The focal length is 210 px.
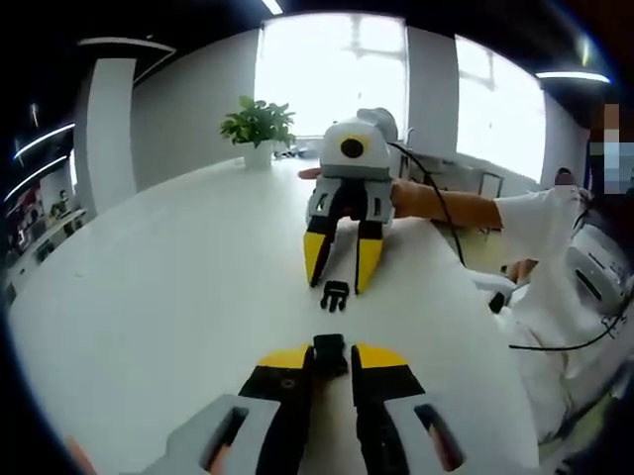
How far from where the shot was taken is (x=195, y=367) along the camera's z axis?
0.361 feet

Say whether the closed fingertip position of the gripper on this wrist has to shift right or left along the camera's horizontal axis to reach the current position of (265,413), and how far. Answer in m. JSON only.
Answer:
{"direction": "left", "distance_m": 0.017}

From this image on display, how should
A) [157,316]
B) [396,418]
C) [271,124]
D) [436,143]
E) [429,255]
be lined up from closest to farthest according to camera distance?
1. [396,418]
2. [157,316]
3. [429,255]
4. [271,124]
5. [436,143]

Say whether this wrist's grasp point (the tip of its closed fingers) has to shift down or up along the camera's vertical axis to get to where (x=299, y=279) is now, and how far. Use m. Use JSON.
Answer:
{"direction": "up", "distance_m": 0.022}

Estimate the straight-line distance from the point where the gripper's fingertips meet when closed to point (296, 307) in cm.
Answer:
5.2

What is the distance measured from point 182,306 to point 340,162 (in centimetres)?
21.6

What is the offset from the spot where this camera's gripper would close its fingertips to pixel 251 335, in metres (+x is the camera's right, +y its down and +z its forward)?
(-0.054, 0.014, 0.018)

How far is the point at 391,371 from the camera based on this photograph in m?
0.078

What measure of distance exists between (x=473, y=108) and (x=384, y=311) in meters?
2.804

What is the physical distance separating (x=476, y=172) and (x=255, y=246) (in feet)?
8.692

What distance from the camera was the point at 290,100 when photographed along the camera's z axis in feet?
6.191

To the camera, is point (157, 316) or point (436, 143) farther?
point (436, 143)

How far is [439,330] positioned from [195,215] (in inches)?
17.53

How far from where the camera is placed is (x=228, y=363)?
0.389ft

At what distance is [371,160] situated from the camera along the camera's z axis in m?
0.201

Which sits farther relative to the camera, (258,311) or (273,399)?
(258,311)

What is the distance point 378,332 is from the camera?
14.7 cm

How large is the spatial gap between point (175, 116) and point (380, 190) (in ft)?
10.369

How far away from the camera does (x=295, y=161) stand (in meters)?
1.032

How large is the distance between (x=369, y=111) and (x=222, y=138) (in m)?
2.545

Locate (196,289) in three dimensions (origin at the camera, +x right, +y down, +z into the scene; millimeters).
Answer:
(-132, 40, 182)

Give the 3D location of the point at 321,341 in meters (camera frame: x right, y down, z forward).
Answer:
(-0.003, 0.059, 0.126)

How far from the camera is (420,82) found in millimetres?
1567

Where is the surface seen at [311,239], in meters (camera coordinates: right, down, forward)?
(-0.014, -0.010, 0.200)

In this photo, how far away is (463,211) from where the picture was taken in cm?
28.8

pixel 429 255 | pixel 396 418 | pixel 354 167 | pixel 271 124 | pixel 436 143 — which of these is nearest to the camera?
pixel 396 418

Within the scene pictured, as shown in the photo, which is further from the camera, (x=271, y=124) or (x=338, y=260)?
(x=271, y=124)
